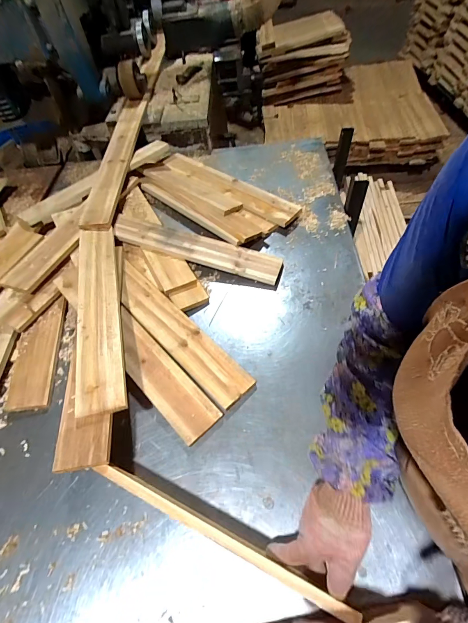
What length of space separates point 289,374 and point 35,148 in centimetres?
148.7

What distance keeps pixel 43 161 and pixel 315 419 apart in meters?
1.552

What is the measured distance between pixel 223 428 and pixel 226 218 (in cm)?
52.2

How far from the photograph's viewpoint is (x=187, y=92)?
1.089 metres

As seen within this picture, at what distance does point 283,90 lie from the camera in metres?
1.901

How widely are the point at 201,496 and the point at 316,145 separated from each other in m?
1.022

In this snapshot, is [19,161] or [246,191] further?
[19,161]

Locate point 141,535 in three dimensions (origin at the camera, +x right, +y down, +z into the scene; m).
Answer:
(-0.141, 0.343, 0.483)

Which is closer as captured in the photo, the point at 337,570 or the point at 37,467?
the point at 337,570

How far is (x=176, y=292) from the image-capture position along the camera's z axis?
71.6 cm

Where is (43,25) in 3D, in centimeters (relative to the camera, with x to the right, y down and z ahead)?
(-51.7, -77.7, 85.5)

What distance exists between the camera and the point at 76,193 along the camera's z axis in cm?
89.6

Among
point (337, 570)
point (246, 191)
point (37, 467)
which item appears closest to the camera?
point (337, 570)

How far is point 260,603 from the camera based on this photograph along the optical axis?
1.433 ft

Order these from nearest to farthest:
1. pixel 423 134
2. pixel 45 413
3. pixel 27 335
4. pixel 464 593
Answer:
pixel 464 593 < pixel 45 413 < pixel 27 335 < pixel 423 134

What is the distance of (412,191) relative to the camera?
1.837 m

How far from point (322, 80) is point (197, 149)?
1389mm

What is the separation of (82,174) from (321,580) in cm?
123.1

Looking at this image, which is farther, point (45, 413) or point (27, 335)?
point (27, 335)

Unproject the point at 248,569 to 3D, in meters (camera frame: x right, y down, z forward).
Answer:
(0.021, 0.378, 0.461)

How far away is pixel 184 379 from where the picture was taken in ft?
1.964

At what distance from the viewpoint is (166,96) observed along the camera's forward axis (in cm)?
109.3

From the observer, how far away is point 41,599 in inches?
17.48
